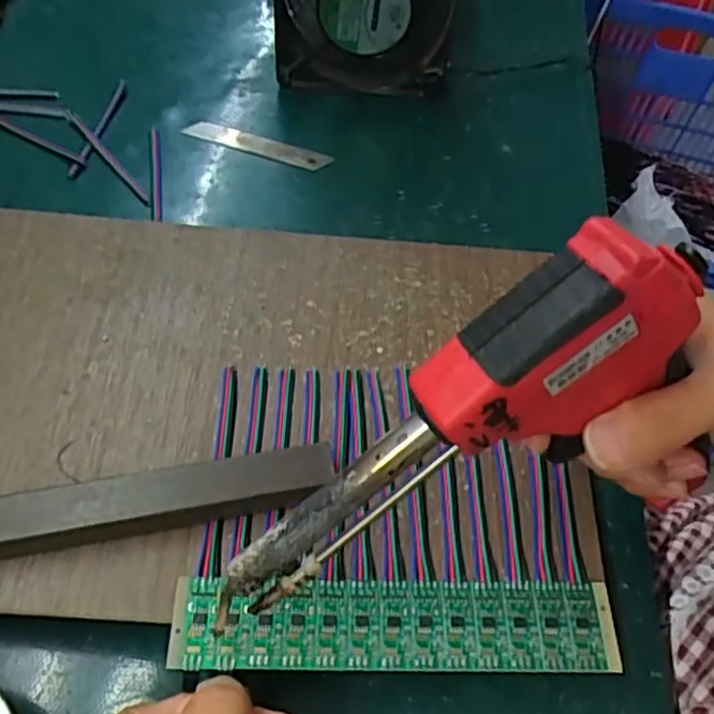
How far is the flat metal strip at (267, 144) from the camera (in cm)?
47.4
